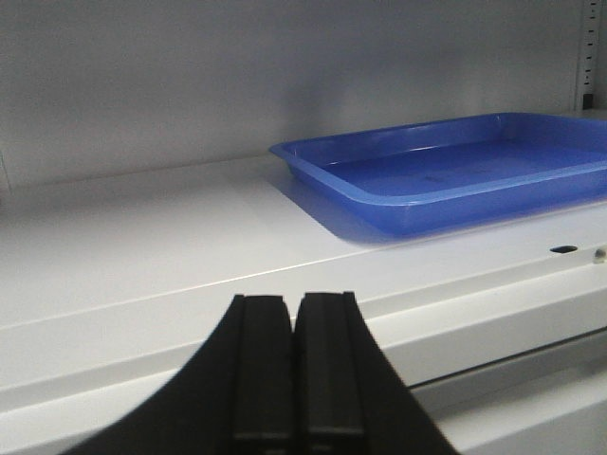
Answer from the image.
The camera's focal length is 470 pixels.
Depth reading at point <261, 420>?

~74 mm.

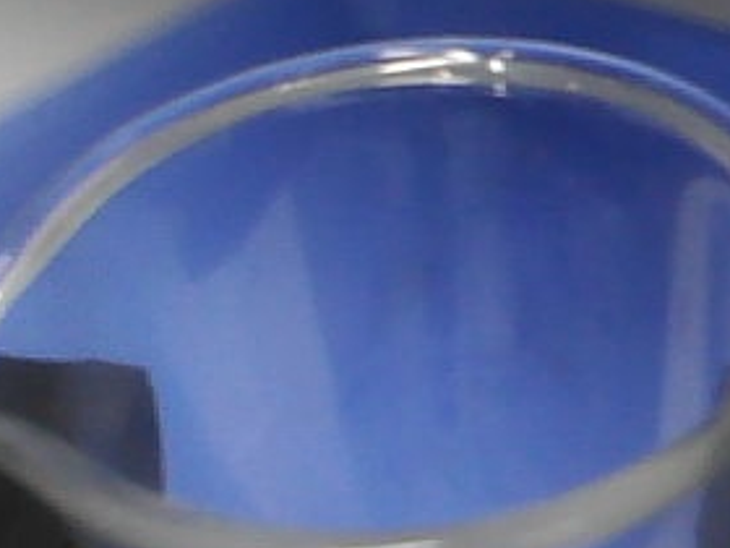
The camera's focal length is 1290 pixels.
Depth reading at point <241, 121>?

~123 mm.

